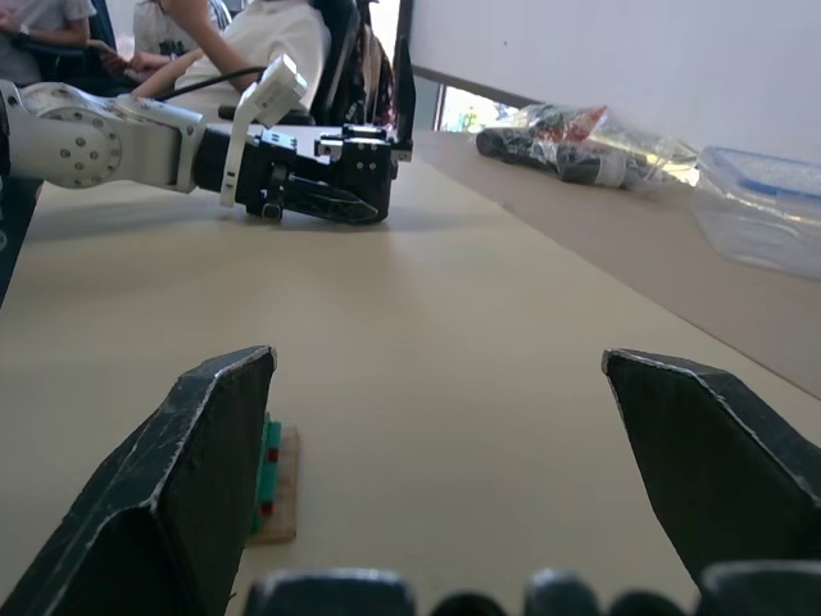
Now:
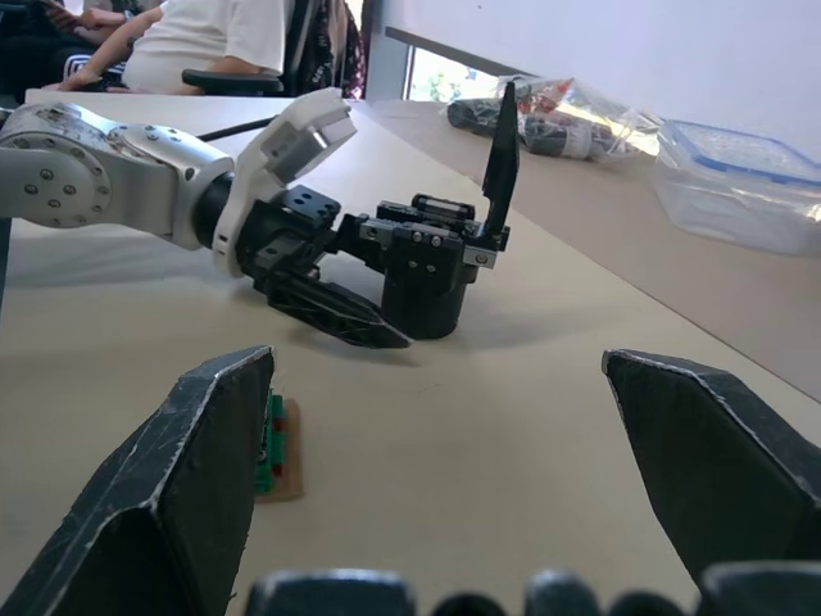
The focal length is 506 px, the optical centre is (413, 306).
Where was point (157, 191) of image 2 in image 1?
moved
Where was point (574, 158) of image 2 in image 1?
[608, 186]
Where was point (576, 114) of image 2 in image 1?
[610, 143]
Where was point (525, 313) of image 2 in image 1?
[557, 341]
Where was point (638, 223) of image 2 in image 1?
[678, 252]
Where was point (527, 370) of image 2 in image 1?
[560, 402]
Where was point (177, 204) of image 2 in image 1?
moved
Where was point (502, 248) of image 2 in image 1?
moved
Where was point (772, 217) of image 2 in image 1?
out of view
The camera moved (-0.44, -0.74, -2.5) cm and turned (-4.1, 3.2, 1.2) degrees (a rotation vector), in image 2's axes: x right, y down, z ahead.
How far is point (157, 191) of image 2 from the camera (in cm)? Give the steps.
Match in image 1: it moved, so can't triangulate
Depth by eye ≈ 27.2 cm
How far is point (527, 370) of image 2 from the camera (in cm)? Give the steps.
Match in image 1: (560, 402)
Lens distortion: small
Without the rotation = (560, 402) rotated by (4.1, -3.2, -1.2) degrees = (530, 361)
Parallax in y = 361 - 370 = -9 px, too small to triangulate
Depth by eye ≈ 27.4 cm
